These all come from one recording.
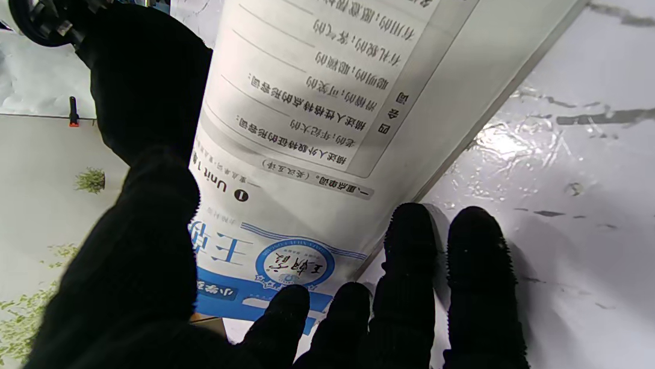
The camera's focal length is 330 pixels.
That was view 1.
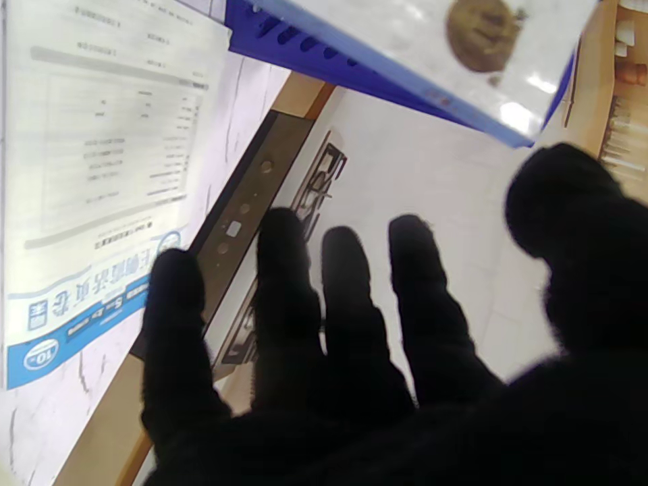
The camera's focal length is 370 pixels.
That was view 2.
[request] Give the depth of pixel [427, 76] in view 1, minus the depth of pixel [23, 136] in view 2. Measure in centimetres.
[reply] -10.9
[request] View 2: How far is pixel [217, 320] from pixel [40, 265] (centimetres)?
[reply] 33.3
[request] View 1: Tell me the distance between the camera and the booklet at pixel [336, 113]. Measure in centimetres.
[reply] 11.0
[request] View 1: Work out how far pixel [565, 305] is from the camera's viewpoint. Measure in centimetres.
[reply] 9.8
